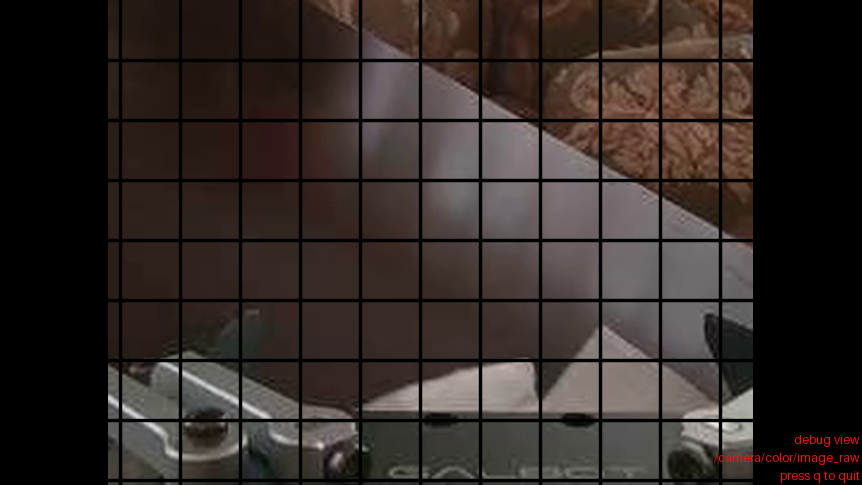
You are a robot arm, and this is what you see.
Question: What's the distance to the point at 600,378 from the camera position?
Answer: approximately 26.4 cm

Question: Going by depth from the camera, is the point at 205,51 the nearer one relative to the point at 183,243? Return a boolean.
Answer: false

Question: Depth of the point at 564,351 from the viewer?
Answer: approximately 27.1 cm

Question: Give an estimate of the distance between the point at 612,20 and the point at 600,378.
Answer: approximately 116.2 cm

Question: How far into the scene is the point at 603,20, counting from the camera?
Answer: approximately 135.0 cm

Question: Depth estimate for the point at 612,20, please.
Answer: approximately 134.6 cm

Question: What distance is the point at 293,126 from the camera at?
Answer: approximately 34.5 cm

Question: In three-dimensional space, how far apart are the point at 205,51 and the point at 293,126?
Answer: approximately 6.6 cm

